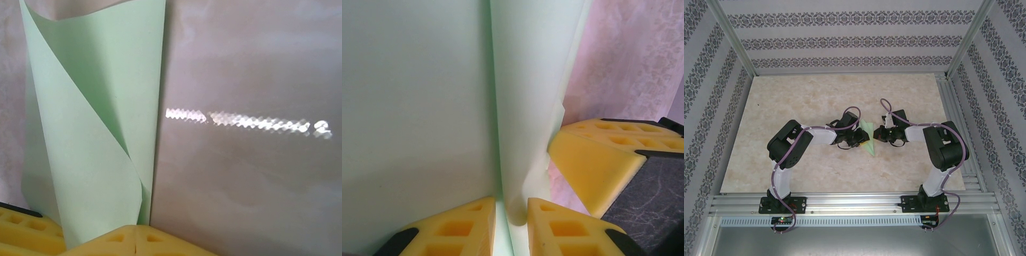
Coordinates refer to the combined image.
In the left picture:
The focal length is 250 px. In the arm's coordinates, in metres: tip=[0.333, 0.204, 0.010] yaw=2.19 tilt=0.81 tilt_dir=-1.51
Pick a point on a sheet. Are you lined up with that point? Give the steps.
Sheet: at (104, 114)
Where the gripper would land if lowered straight down: (141, 236)
Gap right in the image ≈ -0.014 m
Gap up in the image ≈ 0.046 m
Image right, in the arm's axes = (cos(yaw), sin(yaw)) = (cos(2.19), sin(2.19)) = (-0.580, 0.814)
Image up, in the arm's axes = (-sin(yaw), cos(yaw)) = (-0.814, -0.580)
Move = gap right * image right + gap up * image up = -0.014 * (-0.580, 0.814) + 0.046 * (-0.814, -0.580) = (-0.029, -0.038) m
New position = tip + move = (0.333, 0.204) + (-0.029, -0.038) = (0.304, 0.166) m
Distance to move = sqrt((-0.029)^2 + (-0.038)^2) = 0.048 m
Lined up (within 0.02 m)? 0.048 >= 0.02, so no
